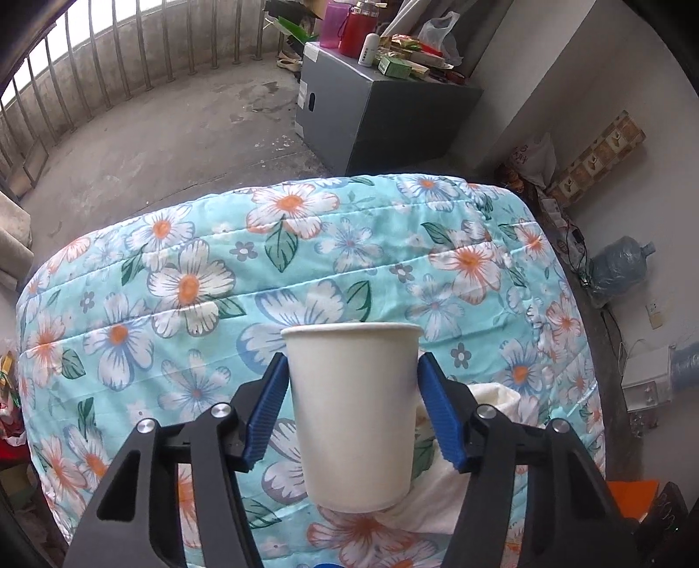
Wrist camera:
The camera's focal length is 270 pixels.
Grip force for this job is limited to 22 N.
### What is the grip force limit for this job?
The grip force limit is 22 N.

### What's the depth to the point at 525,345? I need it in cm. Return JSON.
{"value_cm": 19.8}

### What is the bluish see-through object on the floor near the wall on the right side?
A large plastic water jug

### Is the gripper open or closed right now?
Partly open, with its fingers around a cup

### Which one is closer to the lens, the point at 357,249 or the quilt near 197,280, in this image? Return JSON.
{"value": "quilt near 197,280"}

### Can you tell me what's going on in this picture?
A gripper with blue-padded fingers is around a white cup above a light blue floral quilt, with a grey box and household items in the background.

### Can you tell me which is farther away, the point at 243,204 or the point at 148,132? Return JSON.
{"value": "point at 148,132"}

